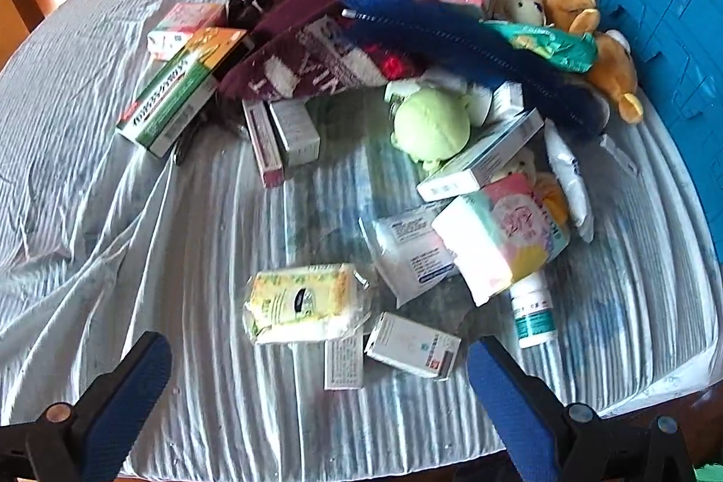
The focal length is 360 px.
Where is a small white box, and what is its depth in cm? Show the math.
Pixel: (412, 344)
Edges: (404, 371), (421, 323)
Span in pixels = √((421 - 404)² + (371 - 323)²) = 51 px
True span ≈ 3.5 cm
Depth = focal length × true span / span in pixels = 360 × 3.5 / 51 = 24.7 cm
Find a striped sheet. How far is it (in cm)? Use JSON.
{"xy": [93, 199], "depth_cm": 30.1}
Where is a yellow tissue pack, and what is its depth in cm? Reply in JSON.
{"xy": [306, 303], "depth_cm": 24.2}
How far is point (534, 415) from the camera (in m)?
0.067
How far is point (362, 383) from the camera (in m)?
0.237
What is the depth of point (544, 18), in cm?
30.3
